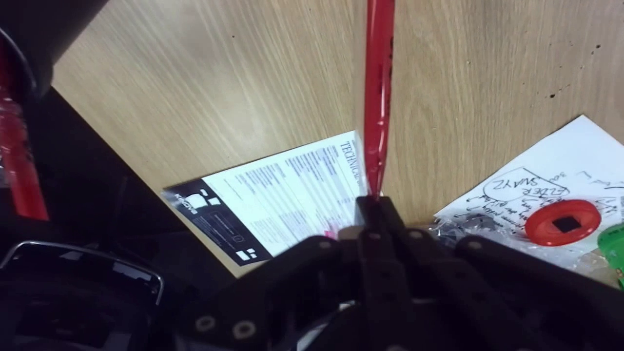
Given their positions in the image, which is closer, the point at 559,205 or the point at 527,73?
the point at 527,73

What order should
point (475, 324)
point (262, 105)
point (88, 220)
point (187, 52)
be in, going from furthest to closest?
point (88, 220)
point (262, 105)
point (187, 52)
point (475, 324)

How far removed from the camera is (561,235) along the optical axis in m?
0.551

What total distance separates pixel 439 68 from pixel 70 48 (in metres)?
0.366

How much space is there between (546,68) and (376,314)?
375 millimetres

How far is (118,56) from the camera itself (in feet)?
1.173

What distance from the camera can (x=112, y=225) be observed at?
1.796 metres

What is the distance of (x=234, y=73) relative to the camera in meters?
0.369

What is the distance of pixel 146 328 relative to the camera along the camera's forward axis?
1364mm

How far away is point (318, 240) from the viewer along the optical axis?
0.394ft

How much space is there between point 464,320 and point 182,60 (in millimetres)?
356

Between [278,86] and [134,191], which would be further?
[134,191]

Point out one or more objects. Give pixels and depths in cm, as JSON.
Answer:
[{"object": "straw", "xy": [378, 87], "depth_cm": 15.5}]

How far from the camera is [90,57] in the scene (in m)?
0.359

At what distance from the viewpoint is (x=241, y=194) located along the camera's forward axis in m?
0.505

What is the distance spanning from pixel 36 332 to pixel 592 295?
5.206ft

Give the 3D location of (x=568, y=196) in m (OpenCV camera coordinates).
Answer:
(0.353, 0.026, 0.494)

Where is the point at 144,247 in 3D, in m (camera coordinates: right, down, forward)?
(-0.933, 0.390, 1.991)
